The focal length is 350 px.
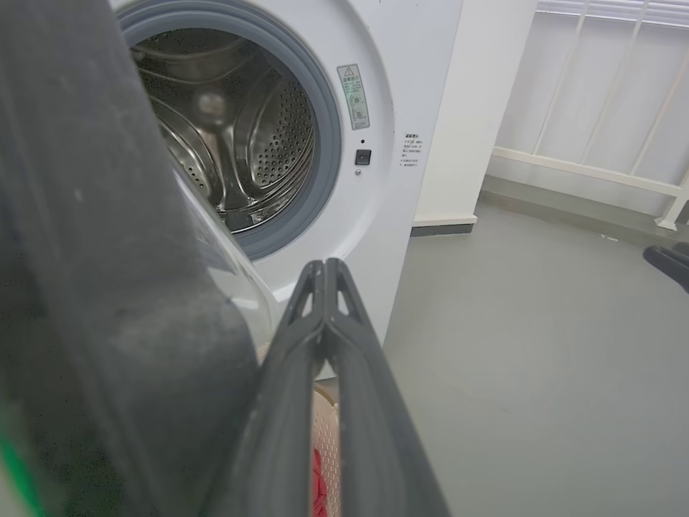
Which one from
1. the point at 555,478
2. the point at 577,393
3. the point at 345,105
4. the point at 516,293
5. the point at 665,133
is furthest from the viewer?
the point at 665,133

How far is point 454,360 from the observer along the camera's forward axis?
845mm

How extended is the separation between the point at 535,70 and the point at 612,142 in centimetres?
43.8

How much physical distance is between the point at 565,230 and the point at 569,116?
496 millimetres

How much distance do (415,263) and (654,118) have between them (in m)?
1.102

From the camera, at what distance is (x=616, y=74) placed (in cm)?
133.2

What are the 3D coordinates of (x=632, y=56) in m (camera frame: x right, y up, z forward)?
(1.064, 0.746, 1.267)

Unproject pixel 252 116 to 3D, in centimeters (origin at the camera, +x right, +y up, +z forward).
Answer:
(-20.3, 31.1, 75.8)

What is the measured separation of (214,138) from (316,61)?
0.414m

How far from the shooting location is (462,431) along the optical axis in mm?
691

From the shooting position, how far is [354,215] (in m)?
0.551

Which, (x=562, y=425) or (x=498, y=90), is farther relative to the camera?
(x=498, y=90)

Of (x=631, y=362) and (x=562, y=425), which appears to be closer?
(x=562, y=425)

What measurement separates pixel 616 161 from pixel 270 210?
5.190 ft

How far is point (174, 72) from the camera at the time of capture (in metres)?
0.679

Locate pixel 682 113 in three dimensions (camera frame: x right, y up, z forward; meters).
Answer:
(1.237, 0.528, 1.257)

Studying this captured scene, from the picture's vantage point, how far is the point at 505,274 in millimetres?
1182

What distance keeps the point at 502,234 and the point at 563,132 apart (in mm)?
592

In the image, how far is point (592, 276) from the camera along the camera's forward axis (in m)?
1.216

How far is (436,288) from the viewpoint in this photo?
1.078m

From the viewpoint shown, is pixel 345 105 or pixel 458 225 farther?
pixel 458 225

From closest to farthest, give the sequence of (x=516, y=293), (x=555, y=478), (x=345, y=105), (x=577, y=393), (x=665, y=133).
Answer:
(x=345, y=105)
(x=555, y=478)
(x=577, y=393)
(x=516, y=293)
(x=665, y=133)

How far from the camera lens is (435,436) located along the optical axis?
2.216ft
